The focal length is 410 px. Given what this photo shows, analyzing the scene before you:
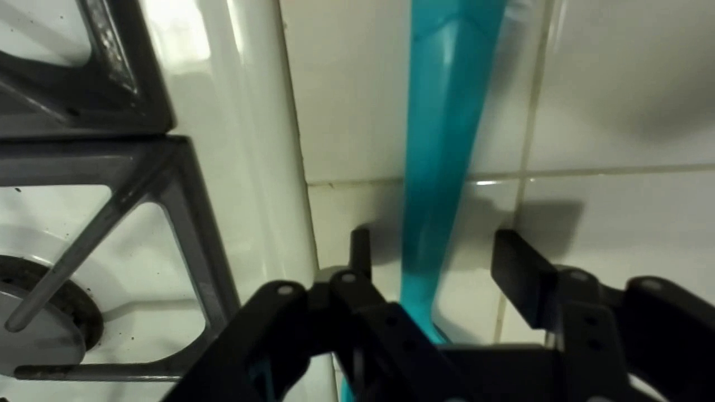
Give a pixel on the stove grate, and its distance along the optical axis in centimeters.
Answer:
(185, 223), 16.7 centimeters

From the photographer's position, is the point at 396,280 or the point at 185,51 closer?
the point at 185,51

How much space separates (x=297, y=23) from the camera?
0.415 ft

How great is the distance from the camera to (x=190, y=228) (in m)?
0.168

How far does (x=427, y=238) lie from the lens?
151mm

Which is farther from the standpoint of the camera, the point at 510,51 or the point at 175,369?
the point at 175,369

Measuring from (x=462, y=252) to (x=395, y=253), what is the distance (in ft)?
0.092

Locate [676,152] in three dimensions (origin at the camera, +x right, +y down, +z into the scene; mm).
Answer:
(111, -18, 144)

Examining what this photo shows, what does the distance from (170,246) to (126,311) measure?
0.209 feet

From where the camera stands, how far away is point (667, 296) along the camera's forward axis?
0.367ft

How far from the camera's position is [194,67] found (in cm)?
13.6

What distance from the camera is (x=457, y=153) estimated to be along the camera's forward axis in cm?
13.2

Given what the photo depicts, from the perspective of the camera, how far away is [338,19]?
0.412ft

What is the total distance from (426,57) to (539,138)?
0.055 m

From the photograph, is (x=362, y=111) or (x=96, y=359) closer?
(x=362, y=111)

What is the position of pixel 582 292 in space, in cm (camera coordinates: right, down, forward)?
(6.3, 2.5, 11.5)

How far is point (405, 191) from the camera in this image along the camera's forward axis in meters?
0.146

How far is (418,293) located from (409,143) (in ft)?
0.220
